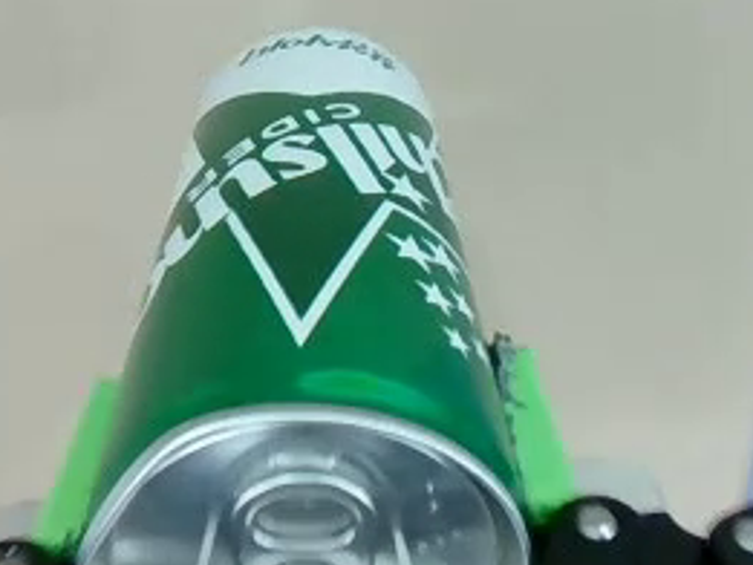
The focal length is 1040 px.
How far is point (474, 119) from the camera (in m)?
0.328
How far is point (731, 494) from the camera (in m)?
0.388
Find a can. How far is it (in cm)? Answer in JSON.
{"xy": [304, 537], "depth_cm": 10.6}
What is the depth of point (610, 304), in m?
0.353
